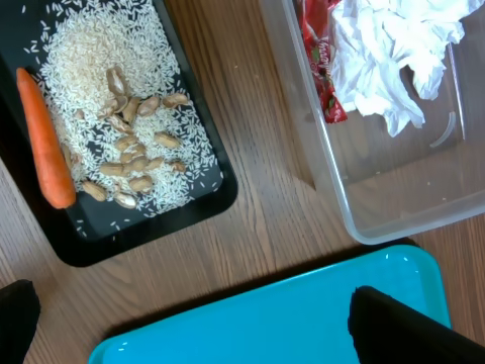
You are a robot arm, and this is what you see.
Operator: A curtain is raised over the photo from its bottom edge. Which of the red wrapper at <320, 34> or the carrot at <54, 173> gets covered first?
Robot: the carrot
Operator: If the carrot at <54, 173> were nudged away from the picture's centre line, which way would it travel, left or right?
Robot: left
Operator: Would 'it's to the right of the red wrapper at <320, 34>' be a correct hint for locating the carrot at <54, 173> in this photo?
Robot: no
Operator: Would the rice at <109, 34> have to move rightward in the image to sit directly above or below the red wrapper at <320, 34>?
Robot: yes
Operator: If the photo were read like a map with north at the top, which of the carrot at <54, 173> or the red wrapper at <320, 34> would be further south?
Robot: the carrot
